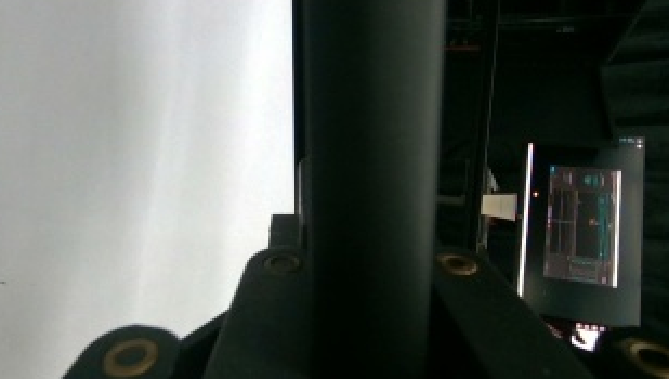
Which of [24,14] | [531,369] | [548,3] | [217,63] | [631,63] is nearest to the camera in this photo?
[531,369]

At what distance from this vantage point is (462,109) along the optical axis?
6.172ft

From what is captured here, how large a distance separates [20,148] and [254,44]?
0.14 meters

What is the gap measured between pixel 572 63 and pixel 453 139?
528 millimetres

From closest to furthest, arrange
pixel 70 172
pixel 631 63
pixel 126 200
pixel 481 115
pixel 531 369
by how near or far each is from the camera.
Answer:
pixel 531 369 → pixel 70 172 → pixel 126 200 → pixel 481 115 → pixel 631 63

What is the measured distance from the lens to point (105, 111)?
0.15 m

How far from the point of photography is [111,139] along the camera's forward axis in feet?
0.52

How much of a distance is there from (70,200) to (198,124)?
0.07 metres

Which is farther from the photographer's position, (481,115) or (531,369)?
(481,115)

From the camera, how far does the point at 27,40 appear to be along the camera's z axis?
12.4cm

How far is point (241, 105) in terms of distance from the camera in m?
0.24

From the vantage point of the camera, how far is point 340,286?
0.05 metres

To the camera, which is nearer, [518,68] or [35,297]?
[35,297]

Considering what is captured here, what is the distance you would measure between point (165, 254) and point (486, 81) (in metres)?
1.06

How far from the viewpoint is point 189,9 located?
190mm

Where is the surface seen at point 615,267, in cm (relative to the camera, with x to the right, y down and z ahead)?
(90.1, 24.8, 158.1)

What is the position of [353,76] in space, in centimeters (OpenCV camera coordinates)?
(0.2, -1.1, 4.4)

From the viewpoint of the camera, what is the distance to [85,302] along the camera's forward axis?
0.15 meters

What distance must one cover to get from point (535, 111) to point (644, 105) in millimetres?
515

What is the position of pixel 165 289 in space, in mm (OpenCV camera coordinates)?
(-71, 42, 196)

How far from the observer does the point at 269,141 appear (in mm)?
274

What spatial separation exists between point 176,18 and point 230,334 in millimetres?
160

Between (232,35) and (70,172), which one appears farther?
(232,35)
